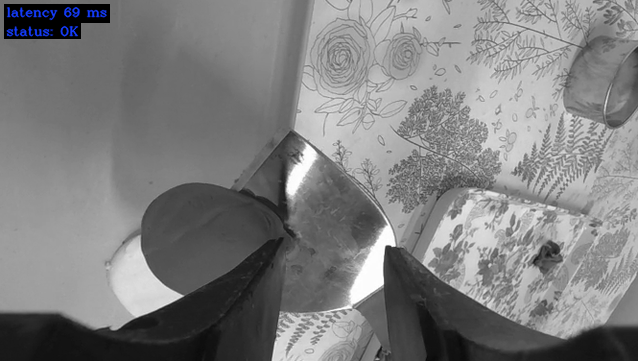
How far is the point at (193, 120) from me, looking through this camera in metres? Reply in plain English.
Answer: The z-distance from the camera to the point at (193, 120) is 0.193m.
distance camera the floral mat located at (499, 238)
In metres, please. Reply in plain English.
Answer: In camera coordinates, the floral mat located at (499, 238) has a depth of 0.374m.
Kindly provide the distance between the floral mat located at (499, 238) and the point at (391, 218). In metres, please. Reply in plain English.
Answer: The point at (391, 218) lies at a distance from the floral mat located at (499, 238) of about 0.145m.
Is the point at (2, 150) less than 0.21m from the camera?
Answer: yep
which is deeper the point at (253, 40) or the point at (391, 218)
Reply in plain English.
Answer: Measured from the camera, the farther of the point at (253, 40) and the point at (391, 218) is the point at (391, 218).
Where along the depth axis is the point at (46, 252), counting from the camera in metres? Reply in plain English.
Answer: The camera sees the point at (46, 252) at a depth of 0.182m.
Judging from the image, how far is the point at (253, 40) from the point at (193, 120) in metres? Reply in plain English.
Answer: The point at (193, 120) lies at a distance from the point at (253, 40) of about 0.045m.
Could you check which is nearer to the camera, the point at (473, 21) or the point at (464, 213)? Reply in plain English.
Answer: Between the point at (464, 213) and the point at (473, 21), the nearer to the camera turns out to be the point at (473, 21).
